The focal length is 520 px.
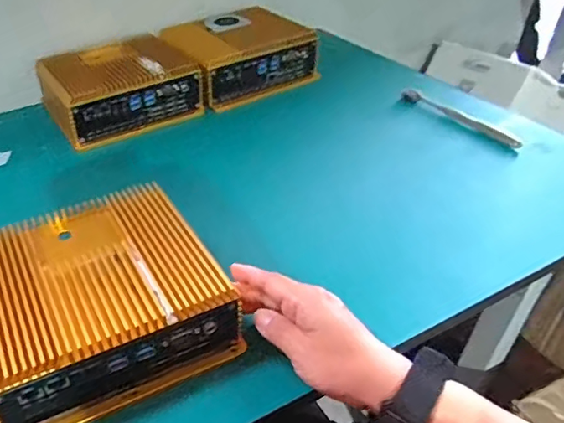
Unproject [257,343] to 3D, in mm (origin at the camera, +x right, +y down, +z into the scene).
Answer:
(-20, 103, 401)

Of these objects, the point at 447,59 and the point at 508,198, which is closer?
the point at 508,198

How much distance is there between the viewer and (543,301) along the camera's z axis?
2.353ft

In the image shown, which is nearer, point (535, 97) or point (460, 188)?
point (460, 188)

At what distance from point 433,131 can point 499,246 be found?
0.549ft

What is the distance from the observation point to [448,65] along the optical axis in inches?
44.86

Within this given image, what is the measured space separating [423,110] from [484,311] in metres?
0.279

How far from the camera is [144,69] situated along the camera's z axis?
2.164 ft

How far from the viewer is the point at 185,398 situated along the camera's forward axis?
1.258ft

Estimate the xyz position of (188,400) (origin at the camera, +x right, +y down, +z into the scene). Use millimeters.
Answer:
(-72, 144, 382)

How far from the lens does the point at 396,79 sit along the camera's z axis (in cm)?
77.4

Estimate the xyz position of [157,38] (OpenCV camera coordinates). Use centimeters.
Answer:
(-18.9, -25.7, 76.7)

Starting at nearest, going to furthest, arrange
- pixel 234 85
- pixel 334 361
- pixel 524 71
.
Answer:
pixel 334 361 → pixel 234 85 → pixel 524 71

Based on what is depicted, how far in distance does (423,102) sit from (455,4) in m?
0.657

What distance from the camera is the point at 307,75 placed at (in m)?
0.797

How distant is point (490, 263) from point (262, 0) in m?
0.945

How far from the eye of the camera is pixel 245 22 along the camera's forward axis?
79.4cm

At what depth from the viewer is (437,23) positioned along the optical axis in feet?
4.359

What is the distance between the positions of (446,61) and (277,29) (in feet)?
1.610

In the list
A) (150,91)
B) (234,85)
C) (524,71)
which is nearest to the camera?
(150,91)

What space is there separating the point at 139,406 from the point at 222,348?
77 mm

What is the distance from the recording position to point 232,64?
708 mm

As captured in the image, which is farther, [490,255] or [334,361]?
[490,255]
